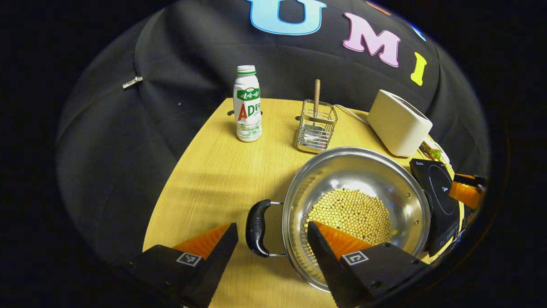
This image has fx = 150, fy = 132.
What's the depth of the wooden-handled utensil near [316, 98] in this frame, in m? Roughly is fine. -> 0.33 metres
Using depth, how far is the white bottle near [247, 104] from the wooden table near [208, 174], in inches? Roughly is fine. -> 7 inches
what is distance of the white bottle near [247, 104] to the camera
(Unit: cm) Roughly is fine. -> 28 centimetres
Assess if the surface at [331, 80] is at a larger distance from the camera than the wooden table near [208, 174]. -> yes
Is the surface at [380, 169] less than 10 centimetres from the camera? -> no
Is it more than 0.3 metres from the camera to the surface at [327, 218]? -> no
